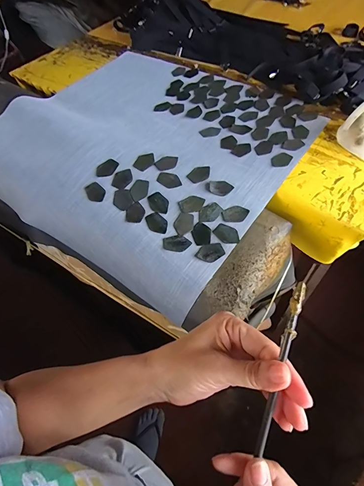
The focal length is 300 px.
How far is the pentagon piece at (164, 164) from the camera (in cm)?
67.2
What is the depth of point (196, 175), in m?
0.656
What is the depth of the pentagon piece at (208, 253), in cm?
57.4
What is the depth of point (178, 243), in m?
0.583
